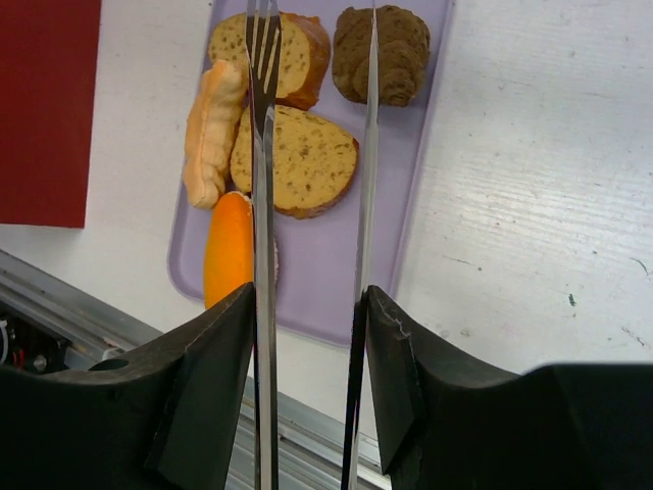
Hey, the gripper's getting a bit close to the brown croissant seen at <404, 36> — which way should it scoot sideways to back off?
left
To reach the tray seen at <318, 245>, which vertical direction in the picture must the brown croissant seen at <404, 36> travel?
down
